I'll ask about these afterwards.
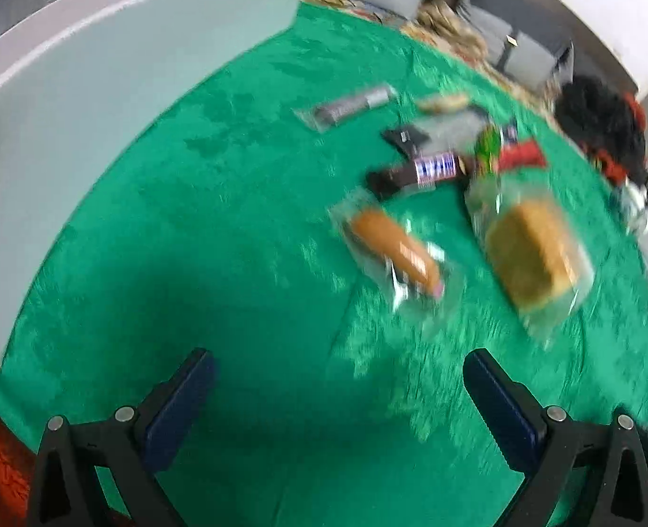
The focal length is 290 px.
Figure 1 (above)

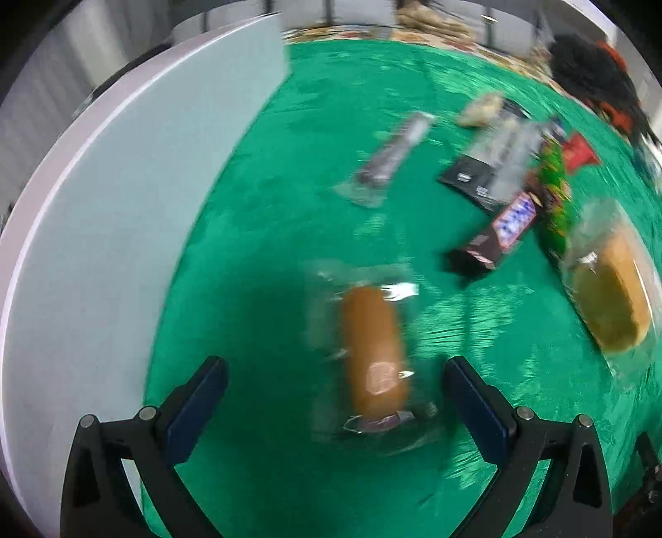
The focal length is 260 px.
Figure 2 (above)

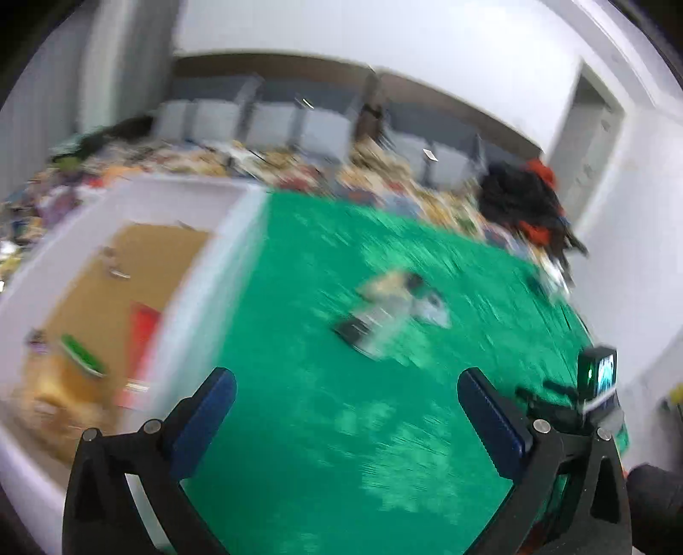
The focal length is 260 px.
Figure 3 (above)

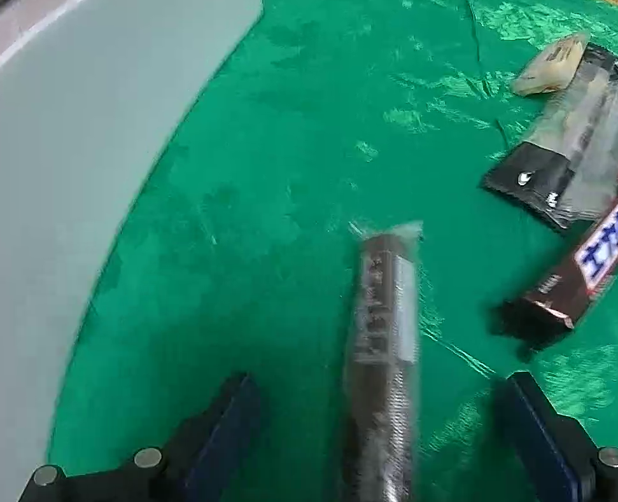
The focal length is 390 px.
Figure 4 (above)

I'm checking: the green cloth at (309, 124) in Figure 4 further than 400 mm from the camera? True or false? False.
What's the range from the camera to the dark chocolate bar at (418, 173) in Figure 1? 180 mm.
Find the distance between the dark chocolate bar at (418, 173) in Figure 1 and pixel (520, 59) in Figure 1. 1312 mm.
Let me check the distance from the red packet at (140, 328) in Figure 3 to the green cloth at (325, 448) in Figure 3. 265 mm.
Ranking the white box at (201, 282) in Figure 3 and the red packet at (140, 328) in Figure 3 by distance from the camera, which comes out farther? The red packet.
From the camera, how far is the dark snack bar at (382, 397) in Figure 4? 104 mm.
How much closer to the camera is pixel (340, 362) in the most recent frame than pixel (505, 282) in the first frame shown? 50 mm.
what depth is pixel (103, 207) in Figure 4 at 157 mm.
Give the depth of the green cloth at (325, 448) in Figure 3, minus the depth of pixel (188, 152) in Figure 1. 64 mm.
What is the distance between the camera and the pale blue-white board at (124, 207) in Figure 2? 90 mm.
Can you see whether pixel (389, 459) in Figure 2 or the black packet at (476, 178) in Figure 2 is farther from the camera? The black packet at (476, 178) in Figure 2.
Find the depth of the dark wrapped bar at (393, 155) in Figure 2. 149 mm.
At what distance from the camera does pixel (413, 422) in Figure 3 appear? 273 mm.
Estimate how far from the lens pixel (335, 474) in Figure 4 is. 103 mm.
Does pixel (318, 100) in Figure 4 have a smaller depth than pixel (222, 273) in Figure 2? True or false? False.
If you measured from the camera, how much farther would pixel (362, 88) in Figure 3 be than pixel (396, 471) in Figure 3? 879 mm.
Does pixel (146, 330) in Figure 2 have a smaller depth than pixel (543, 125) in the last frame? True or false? True.
